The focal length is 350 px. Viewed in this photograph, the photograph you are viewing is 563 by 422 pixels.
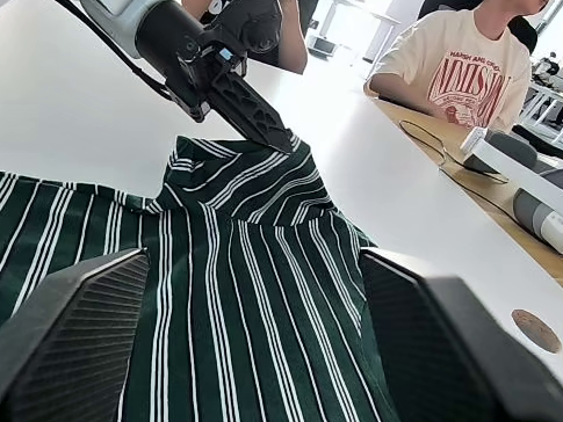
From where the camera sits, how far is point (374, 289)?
0.093 metres

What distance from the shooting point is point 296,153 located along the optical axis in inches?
11.34

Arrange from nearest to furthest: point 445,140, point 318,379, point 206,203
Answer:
point 318,379, point 206,203, point 445,140

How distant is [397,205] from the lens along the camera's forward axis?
45.0 cm

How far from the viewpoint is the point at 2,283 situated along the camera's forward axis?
0.180 metres

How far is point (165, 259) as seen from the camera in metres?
0.236

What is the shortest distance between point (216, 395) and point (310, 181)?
0.613 ft

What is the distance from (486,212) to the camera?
54.6 centimetres

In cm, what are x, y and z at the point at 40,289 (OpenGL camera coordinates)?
(-4.7, -1.5, -6.6)

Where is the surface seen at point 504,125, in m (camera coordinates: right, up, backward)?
(0.652, 0.247, -1.103)

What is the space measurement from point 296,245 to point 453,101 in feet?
3.093

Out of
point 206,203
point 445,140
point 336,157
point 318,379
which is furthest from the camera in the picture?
point 445,140

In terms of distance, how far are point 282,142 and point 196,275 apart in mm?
122

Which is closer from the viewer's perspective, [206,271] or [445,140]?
[206,271]

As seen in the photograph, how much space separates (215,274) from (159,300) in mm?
45

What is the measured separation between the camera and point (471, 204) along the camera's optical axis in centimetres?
54.7

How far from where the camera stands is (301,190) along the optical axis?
12.02 inches

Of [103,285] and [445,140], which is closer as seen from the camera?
[103,285]

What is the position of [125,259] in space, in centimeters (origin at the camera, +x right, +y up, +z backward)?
(-3.9, -1.2, -8.6)

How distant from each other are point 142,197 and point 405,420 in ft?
0.817

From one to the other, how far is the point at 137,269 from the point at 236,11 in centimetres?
23.6

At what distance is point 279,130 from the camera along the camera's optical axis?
0.276 metres

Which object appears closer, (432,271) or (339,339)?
(432,271)
